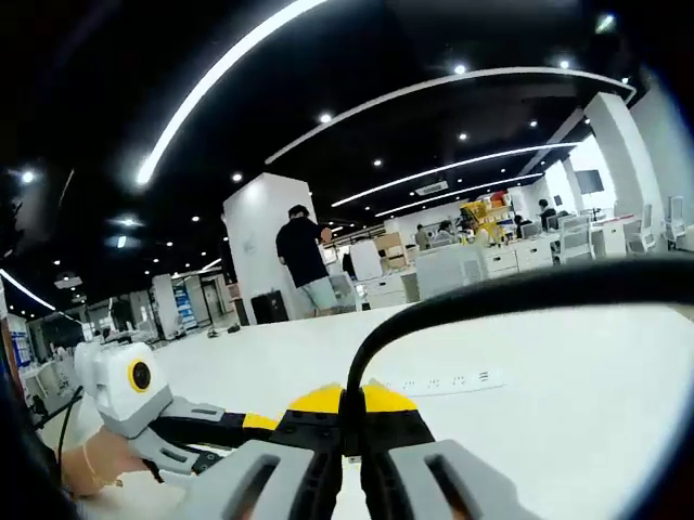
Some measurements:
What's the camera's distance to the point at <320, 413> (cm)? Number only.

7.8

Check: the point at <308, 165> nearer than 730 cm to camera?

yes

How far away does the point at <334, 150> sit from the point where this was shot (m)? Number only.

3.383

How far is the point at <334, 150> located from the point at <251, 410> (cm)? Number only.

381.9

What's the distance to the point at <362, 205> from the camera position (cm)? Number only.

516.6

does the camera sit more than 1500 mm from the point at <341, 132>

yes

